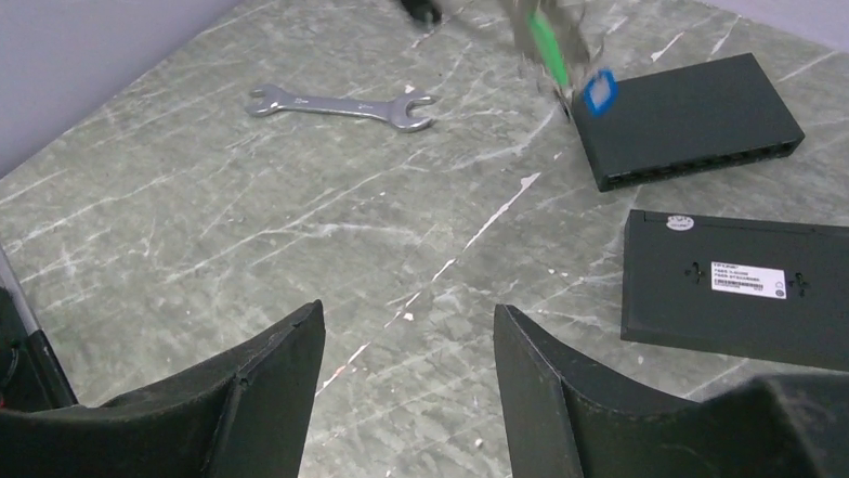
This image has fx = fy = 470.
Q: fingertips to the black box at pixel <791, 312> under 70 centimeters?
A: Yep
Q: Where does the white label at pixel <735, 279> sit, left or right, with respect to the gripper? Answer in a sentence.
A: To grasp the white label at pixel <735, 279>, the jaws have to slide right.
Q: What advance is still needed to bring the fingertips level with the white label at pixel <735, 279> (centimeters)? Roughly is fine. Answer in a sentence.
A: Ignoring sideways offset, the white label at pixel <735, 279> is ahead of the fingertips along the approach axis by 12 centimeters.
